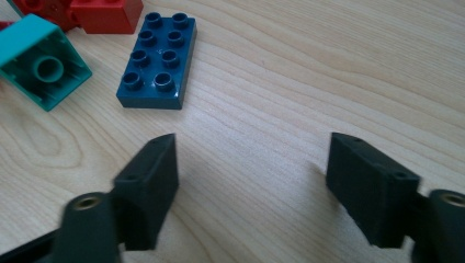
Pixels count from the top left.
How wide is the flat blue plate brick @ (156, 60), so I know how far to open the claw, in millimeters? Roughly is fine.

About 31 millimeters, judging by the image.

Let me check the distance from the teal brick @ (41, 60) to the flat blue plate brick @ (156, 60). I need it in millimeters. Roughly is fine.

It's about 53 millimeters.

